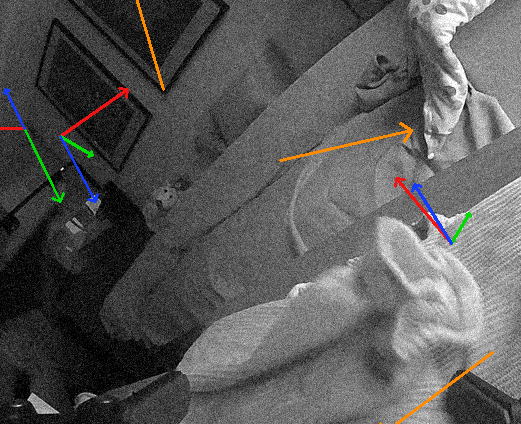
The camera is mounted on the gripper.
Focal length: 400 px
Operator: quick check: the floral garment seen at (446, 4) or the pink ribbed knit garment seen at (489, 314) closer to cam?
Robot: pink ribbed knit garment
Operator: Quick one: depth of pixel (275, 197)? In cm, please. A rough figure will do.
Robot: 137
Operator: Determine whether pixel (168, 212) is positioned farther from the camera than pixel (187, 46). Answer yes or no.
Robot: Yes
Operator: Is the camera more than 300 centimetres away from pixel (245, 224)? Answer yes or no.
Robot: No
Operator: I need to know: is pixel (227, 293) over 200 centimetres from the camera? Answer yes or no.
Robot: No
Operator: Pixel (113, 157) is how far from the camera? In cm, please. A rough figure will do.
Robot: 276
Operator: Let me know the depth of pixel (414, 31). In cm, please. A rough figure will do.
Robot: 66
